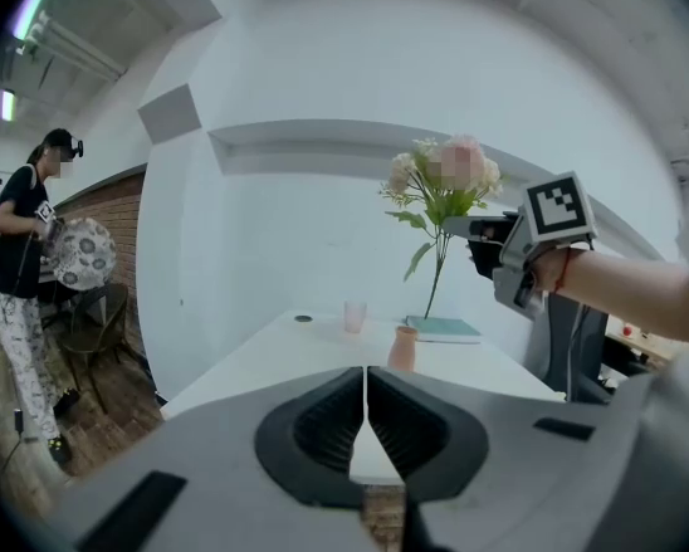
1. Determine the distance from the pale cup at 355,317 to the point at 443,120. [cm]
77.4 cm
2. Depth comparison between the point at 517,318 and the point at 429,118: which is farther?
the point at 517,318
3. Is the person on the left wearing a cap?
Yes, the person on the left is wearing a dark cap.
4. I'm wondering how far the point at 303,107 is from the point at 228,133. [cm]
37.0 cm
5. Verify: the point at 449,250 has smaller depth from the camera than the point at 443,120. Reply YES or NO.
NO
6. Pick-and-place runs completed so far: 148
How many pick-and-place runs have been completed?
148 runs
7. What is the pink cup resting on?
On the white table.
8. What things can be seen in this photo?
There are flowers, a vase, a cup, a green book, a white table, chairs, grippers with square markers, and a person in a cap.
